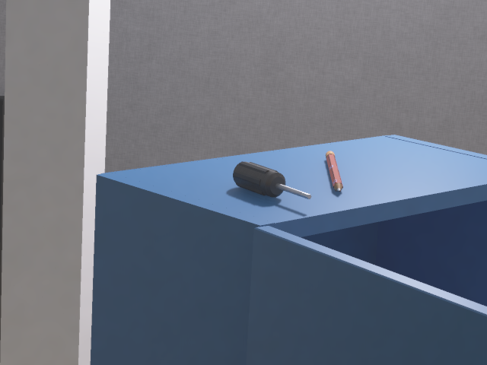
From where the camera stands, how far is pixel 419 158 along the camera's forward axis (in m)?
1.31

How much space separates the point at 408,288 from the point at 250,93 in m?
3.07

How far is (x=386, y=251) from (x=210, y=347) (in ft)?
1.31

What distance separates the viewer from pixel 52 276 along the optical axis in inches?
122.76

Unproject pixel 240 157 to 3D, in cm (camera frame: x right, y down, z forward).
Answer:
(-0.2, -2.3, 126.8)

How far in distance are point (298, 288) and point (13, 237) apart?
2.34 metres

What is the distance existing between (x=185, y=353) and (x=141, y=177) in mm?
160

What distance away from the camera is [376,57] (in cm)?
390.7

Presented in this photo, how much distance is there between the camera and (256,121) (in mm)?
3956

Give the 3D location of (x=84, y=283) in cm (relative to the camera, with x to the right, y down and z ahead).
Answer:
(-35.4, 22.4, 303.4)

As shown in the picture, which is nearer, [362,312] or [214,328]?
[362,312]

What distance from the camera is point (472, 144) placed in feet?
12.98

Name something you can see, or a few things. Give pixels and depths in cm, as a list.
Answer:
- pencil (334, 171): 119.1 cm

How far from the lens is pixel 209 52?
3.92 m

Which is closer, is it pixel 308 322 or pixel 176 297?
pixel 308 322

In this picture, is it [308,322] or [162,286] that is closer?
[308,322]

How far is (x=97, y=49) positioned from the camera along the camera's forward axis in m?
2.93

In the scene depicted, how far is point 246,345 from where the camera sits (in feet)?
3.43
